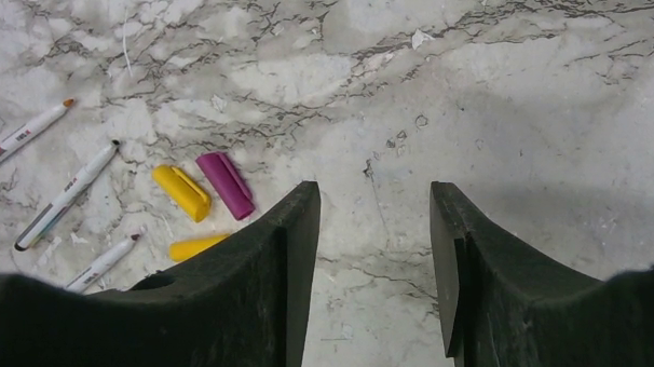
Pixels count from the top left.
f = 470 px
<question>To measure how far the yellow cap @ [169, 177] is from the gripper, holding the tape's zero end at the gripper, which way would the tape run as seen from the camera, right or left?</question>
<answer>Left</answer>
<question>If you counted objects on each side of the photo's vertical midline, which side's count, right or left, would include the yellow cap @ [169, 177]?</question>
<answer>Left</answer>
<question>From the wrist camera's view, on which side of the gripper, left or right, could another object sit without sharing the magenta cap @ [214, 162]'s side?</question>
<answer>Right</answer>
